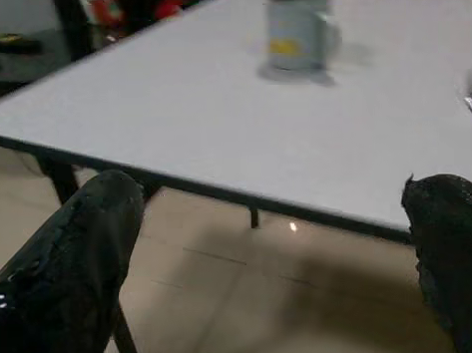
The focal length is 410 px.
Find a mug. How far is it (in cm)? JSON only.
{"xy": [304, 37], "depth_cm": 43.2}
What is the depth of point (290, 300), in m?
0.91
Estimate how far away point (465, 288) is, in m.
0.07
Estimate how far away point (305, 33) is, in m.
0.43
